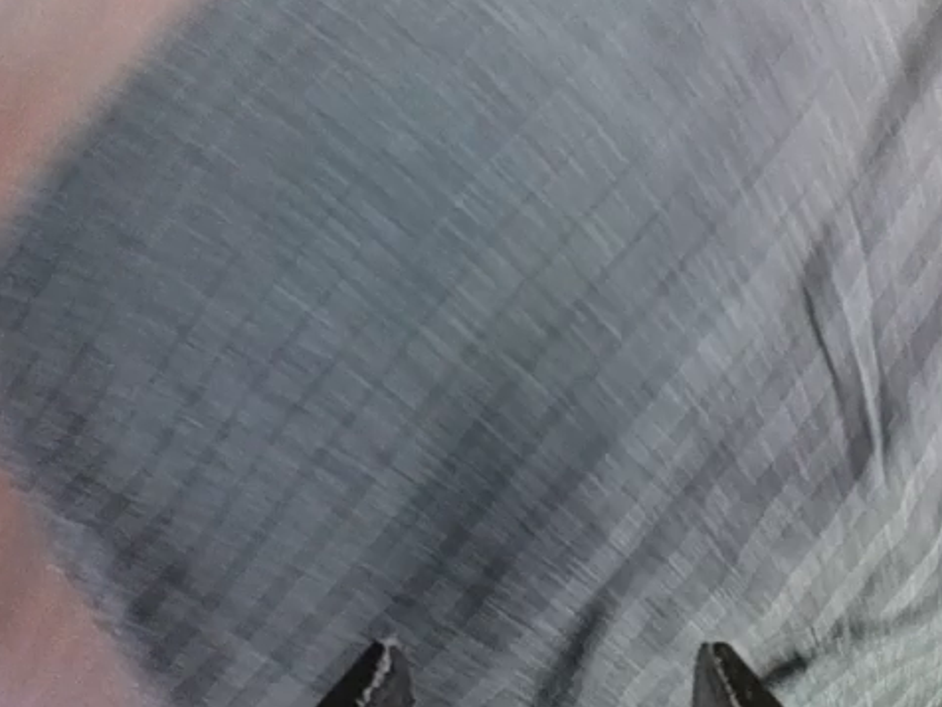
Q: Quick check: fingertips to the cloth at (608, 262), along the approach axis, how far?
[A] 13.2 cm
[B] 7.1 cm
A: [B] 7.1 cm
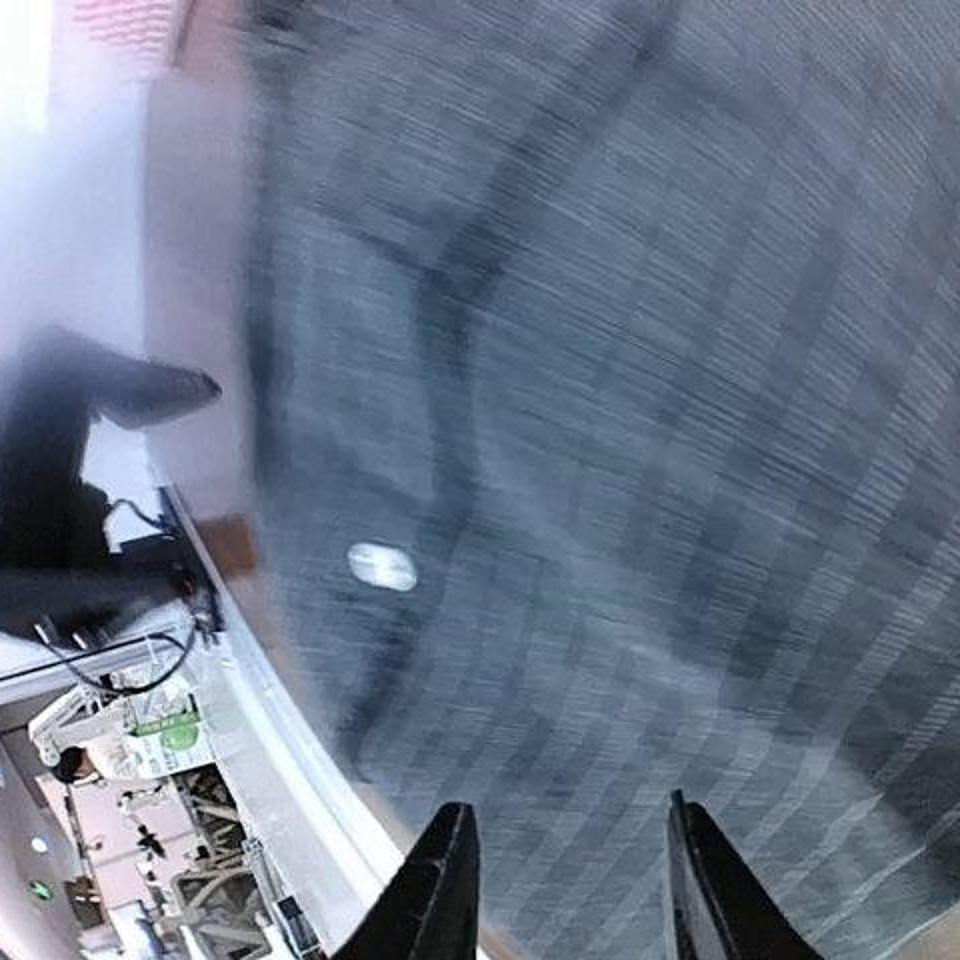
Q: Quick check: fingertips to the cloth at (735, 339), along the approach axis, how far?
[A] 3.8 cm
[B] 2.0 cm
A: [A] 3.8 cm
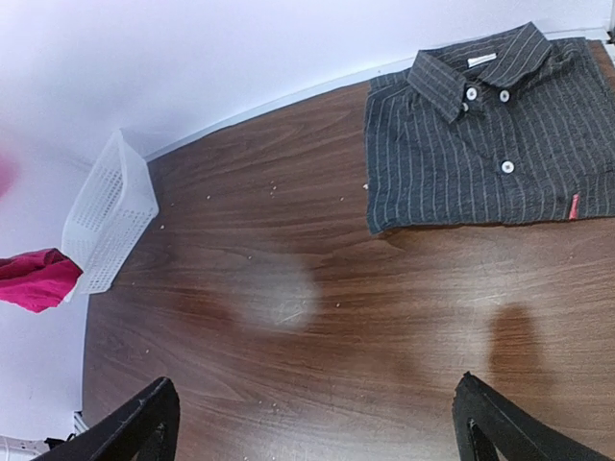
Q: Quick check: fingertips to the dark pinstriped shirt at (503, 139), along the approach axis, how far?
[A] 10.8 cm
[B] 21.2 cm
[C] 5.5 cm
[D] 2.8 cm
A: [B] 21.2 cm
